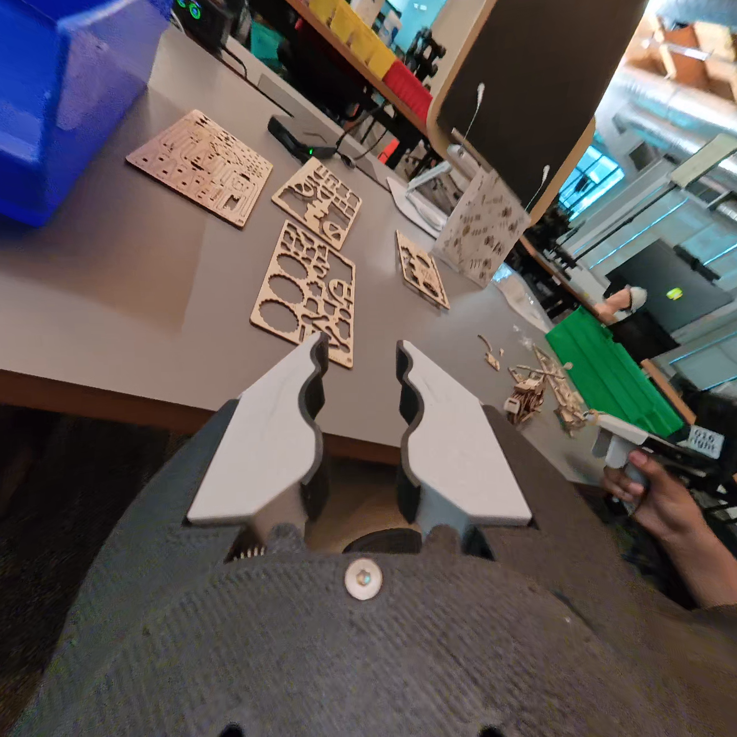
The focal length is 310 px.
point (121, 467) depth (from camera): 28.6 in
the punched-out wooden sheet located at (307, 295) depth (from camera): 11.1 in
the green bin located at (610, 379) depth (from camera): 25.9 in
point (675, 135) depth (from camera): 192.5 in
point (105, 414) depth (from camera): 6.4 in
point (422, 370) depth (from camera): 4.3 in
